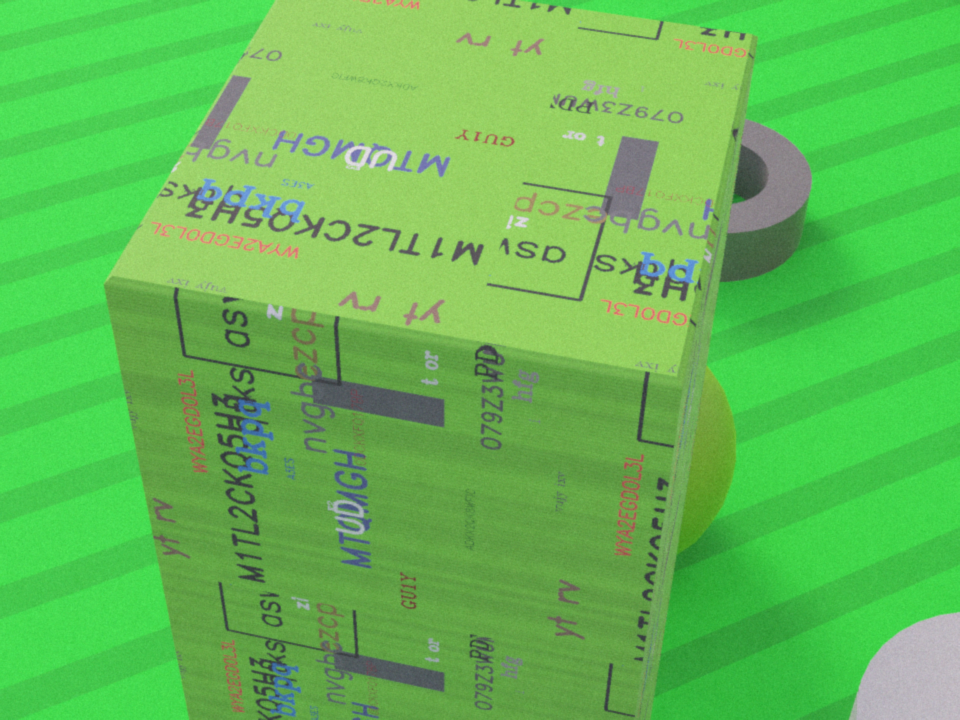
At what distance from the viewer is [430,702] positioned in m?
0.23

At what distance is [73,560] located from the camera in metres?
0.41

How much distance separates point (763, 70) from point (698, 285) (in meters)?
0.40

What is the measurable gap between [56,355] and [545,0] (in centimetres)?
23.3

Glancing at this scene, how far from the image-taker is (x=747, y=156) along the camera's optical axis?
502 mm

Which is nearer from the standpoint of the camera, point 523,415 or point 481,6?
point 523,415

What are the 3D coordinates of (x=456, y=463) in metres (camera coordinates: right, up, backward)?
(-0.003, -0.012, -0.190)

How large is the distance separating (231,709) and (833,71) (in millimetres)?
389

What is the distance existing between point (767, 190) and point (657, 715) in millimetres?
176

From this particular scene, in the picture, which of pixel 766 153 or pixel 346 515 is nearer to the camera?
pixel 346 515

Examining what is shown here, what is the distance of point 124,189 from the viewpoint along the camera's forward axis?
1.678 ft

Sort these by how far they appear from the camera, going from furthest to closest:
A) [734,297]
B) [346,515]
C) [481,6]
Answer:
[734,297], [481,6], [346,515]

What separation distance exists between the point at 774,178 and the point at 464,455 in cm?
32.1

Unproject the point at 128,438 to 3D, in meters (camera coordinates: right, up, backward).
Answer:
(-0.093, -0.021, -0.437)

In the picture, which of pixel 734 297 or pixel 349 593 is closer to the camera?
pixel 349 593

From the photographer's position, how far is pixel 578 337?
17.7 centimetres

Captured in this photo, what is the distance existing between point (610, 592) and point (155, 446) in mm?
58

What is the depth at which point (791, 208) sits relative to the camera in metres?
0.48

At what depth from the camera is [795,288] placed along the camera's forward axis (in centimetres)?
48.3

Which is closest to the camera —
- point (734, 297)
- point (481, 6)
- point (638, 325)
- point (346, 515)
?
point (638, 325)

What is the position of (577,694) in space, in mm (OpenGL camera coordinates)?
(13, -44, -216)

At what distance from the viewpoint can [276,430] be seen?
193 millimetres

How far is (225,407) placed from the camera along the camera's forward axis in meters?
0.19
